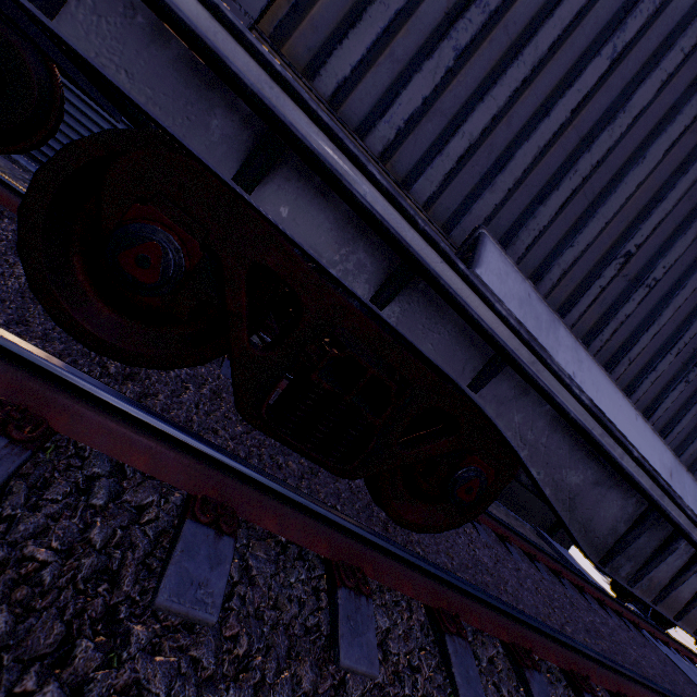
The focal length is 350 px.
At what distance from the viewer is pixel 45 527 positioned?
104cm

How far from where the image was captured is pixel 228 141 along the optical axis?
4.05 feet

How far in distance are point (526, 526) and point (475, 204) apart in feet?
33.3

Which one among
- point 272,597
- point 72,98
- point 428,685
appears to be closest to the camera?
point 272,597

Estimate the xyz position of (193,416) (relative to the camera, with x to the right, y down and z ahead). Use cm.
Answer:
(-91, 40, 205)

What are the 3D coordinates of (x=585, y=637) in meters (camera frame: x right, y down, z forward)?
(2.57, 3.14, 3.79)

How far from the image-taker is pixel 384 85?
4.65 ft

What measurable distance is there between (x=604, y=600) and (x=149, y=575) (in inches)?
335

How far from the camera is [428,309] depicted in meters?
1.62

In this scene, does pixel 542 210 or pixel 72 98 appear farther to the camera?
pixel 72 98

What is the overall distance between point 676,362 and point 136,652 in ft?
10.4

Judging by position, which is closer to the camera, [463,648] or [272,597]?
[272,597]

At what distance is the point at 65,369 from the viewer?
4.11ft

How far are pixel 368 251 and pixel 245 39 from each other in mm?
777

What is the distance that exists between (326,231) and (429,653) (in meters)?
2.12

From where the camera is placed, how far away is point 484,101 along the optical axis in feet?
4.94

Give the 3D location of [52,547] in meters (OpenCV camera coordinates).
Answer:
(-0.86, 0.58, 1.02)

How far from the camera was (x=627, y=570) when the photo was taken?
2.63 meters

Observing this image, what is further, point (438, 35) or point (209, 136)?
point (438, 35)

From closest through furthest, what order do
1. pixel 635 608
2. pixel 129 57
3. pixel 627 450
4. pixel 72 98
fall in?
1. pixel 129 57
2. pixel 627 450
3. pixel 72 98
4. pixel 635 608

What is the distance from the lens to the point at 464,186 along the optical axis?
1.62 metres

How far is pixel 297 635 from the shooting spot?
4.42ft

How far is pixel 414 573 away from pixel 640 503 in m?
1.75
